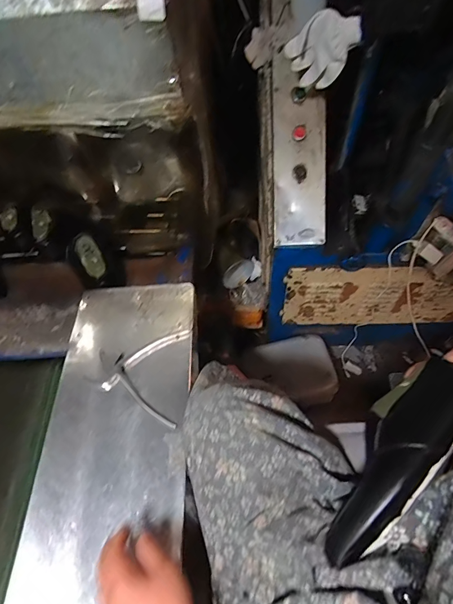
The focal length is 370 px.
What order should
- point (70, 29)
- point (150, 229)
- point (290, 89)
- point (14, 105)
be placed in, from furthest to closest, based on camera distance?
point (150, 229) > point (290, 89) > point (14, 105) > point (70, 29)

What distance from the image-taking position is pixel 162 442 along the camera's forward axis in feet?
1.84

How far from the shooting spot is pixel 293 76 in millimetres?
862

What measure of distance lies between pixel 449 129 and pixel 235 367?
705 millimetres

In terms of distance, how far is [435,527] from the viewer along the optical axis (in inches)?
13.12

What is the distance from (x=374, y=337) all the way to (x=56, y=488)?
1.25 meters

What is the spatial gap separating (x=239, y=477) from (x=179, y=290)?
37.4 cm

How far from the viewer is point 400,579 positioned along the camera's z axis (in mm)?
328

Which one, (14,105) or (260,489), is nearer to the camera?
(260,489)

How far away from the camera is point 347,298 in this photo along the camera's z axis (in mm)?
1117

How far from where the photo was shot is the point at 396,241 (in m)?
1.13

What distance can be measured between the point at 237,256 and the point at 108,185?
1.860 feet

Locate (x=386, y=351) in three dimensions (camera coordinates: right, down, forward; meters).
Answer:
(0.623, 0.194, 1.431)

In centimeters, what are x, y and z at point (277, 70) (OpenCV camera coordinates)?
(12.1, -55.0, 87.1)

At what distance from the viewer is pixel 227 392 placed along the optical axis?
50.1 cm

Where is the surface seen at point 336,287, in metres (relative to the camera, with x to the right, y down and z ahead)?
(0.321, -0.042, 1.070)

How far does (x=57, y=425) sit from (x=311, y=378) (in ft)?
2.93

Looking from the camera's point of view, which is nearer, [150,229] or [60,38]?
[60,38]

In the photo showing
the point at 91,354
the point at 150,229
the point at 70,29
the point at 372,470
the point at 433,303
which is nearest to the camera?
the point at 372,470

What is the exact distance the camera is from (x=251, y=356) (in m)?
1.29

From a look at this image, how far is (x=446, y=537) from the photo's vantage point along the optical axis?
0.28 meters

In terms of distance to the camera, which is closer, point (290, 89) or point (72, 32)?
point (72, 32)

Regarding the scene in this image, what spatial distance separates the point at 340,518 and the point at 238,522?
0.11 meters
